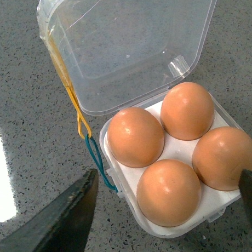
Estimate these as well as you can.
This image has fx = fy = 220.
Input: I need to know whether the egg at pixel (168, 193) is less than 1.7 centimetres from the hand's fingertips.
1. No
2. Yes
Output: 1
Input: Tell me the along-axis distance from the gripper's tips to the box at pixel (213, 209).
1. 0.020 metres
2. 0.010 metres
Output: 1
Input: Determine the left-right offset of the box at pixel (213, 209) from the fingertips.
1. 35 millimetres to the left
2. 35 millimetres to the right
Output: 2
